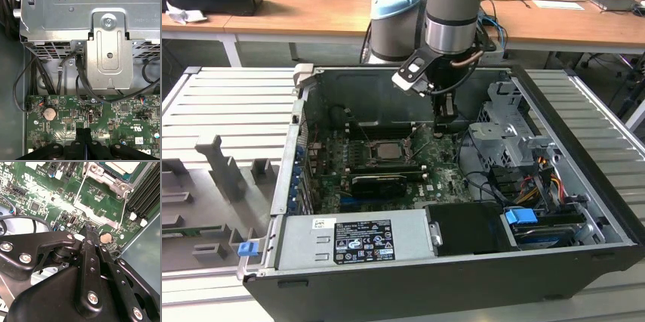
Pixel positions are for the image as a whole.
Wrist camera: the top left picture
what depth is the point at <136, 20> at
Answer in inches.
5.7 inches
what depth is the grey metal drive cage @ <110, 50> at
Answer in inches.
5.6 inches
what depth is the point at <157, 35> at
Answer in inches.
5.8 inches
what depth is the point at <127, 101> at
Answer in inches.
8.7 inches
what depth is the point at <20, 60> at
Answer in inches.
7.8 inches
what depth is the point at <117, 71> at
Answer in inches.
5.5 inches
